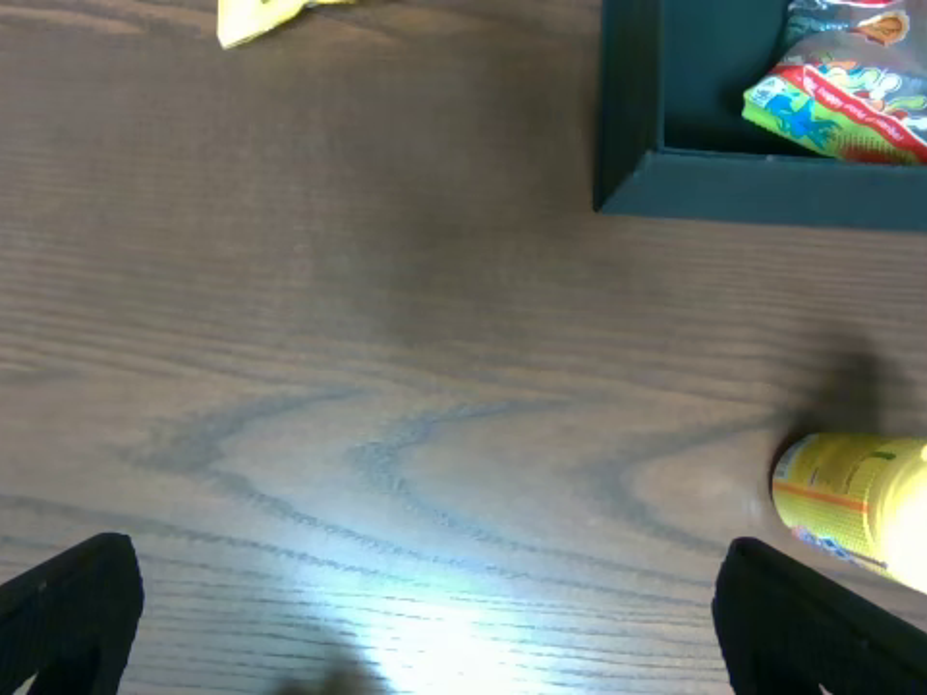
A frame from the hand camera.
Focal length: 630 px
Once the photo is flipped left to right, which side of the frame holds the gummy packet seen at (883, 89), left or right?
Left.
Splitting the image down the middle and listing items per half, on which half's list, right or left, does the container seen at (912, 508) appear?
Right.
